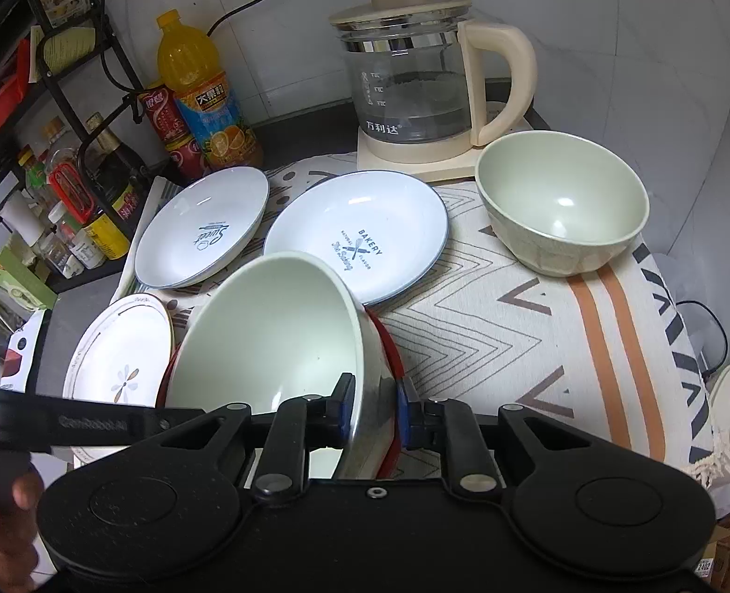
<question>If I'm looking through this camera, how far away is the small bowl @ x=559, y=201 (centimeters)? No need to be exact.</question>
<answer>30 centimeters or so.</answer>
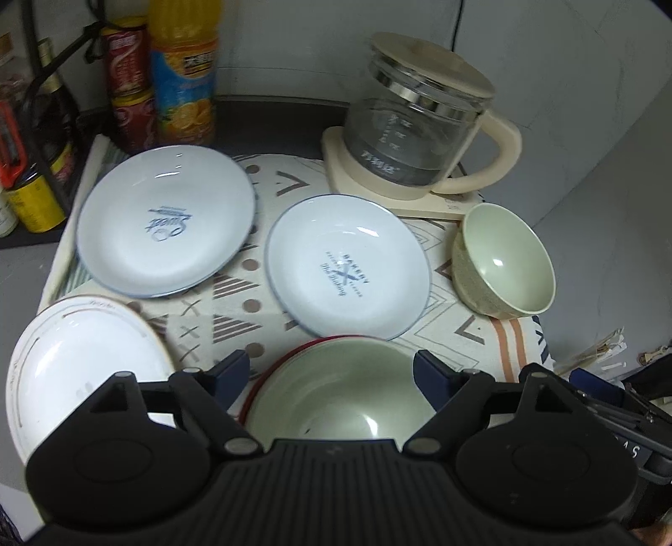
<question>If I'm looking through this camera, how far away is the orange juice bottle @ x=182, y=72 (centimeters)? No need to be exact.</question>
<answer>26 centimeters or so.</answer>
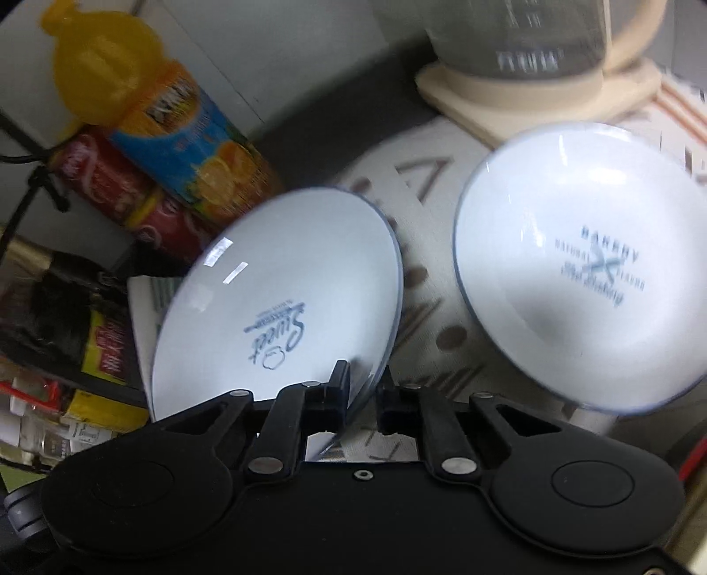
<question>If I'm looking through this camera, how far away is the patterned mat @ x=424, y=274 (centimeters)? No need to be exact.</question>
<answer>20 centimeters or so.</answer>
